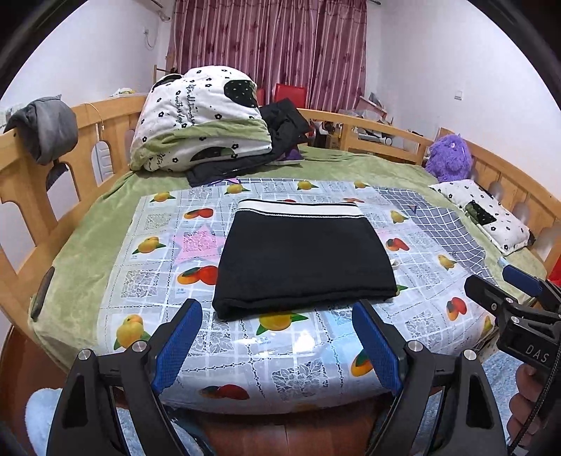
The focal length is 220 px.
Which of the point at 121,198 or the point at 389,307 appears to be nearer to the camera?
the point at 389,307

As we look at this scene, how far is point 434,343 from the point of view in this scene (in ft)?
0.951

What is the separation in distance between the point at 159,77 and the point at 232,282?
2588mm

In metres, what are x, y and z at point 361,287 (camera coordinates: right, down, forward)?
(0.143, 0.073, 0.342)

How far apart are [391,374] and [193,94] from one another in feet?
3.040

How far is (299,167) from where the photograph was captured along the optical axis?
0.939m

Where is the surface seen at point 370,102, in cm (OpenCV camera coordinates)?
(102.2, -154.5, 183.5)

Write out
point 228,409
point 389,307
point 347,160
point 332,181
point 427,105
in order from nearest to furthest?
point 228,409 < point 389,307 < point 332,181 < point 347,160 < point 427,105

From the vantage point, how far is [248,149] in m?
0.786

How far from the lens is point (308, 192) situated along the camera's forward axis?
2.342 feet

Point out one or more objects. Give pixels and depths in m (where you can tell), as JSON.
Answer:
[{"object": "small pillow", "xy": [487, 218]}, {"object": "fruit-print plastic sheet", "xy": [147, 281], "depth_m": 0.355}, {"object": "purple plush toy", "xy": [449, 154], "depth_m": 0.996}, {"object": "black pants", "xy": [302, 255], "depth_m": 0.388}, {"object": "folded quilt", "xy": [199, 119], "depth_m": 0.685}]

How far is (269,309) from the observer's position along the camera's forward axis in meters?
0.331

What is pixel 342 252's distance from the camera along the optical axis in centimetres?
40.1

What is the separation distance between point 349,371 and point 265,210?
36.6 centimetres

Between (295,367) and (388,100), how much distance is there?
2.771m

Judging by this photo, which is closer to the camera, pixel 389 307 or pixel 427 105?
pixel 389 307

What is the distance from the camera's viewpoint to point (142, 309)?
0.304m

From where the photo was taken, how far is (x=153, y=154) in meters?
0.720
